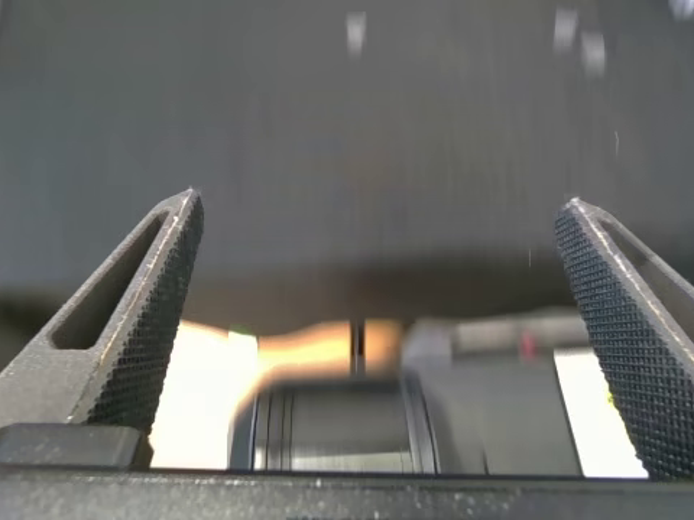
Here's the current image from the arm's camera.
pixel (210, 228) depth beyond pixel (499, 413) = 7.6 cm
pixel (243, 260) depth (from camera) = 40.0 cm
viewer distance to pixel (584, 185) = 42.5 cm
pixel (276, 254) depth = 40.2 cm
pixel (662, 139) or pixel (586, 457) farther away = Pixel (662, 139)
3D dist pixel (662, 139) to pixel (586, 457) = 30.6 cm
